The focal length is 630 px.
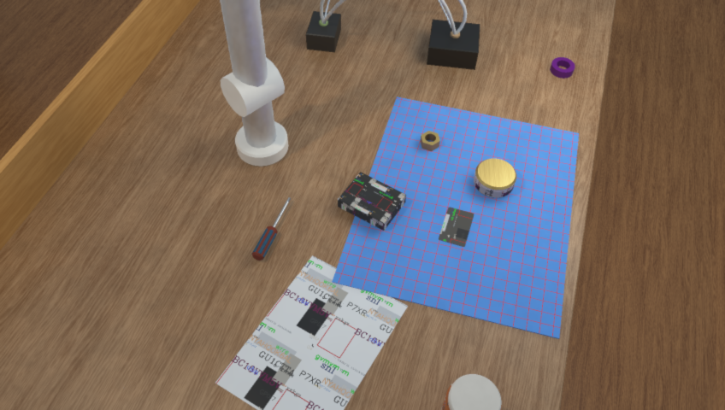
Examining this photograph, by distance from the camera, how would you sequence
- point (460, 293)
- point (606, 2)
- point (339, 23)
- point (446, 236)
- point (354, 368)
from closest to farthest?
point (354, 368), point (460, 293), point (446, 236), point (339, 23), point (606, 2)

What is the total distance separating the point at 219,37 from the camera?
1612 mm

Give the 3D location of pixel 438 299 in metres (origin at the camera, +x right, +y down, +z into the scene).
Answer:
(0.140, 0.174, 1.164)

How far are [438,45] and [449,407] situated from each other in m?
0.898

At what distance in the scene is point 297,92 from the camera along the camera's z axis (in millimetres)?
1493

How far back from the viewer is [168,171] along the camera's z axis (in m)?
1.343

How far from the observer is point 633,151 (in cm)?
230.8

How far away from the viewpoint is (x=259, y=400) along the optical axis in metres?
1.050

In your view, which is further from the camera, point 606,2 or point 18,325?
point 606,2

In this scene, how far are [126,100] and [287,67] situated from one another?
0.387 meters

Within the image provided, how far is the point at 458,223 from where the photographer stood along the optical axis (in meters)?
1.267

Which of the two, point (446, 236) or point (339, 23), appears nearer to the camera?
point (446, 236)

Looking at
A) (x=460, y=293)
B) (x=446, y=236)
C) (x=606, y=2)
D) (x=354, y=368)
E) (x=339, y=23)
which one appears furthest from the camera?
(x=606, y=2)

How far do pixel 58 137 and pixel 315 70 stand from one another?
1.959 ft

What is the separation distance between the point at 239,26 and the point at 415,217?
0.498 meters

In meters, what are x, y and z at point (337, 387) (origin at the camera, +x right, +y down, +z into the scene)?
(-0.043, 0.308, 1.064)

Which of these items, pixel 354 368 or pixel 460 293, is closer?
pixel 354 368

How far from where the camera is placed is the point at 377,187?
4.218 feet

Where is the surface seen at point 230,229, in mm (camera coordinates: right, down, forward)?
(-263, 48, 1256)

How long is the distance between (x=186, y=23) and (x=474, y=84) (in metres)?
0.761

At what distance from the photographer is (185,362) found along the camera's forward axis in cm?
108.7

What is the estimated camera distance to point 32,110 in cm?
239.3

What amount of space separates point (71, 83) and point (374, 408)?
902 mm
